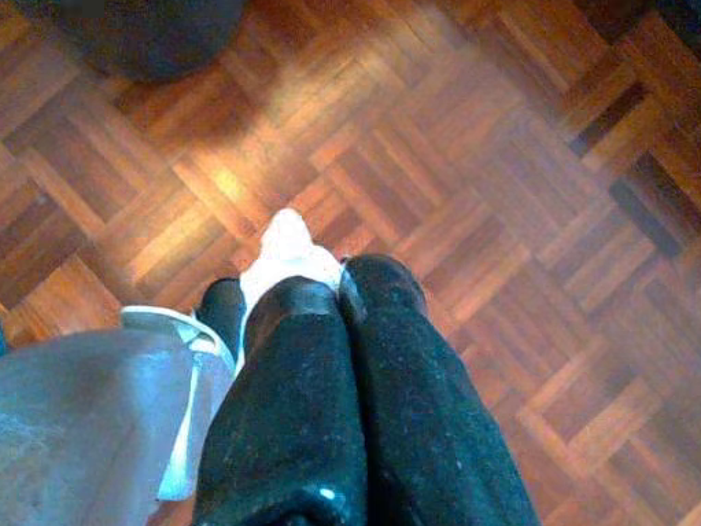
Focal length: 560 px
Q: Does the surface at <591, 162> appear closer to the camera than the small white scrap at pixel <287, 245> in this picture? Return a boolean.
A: false
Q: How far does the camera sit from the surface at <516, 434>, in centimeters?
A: Looks like 68.6 centimeters.
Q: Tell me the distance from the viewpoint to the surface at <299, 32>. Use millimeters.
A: Somewhere near 647 millimeters.
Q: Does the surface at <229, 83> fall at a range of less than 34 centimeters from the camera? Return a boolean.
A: false
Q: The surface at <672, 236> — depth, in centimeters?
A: Roughly 70.5 centimeters.
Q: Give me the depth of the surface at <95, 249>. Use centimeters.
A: The depth is 63.0 centimeters.
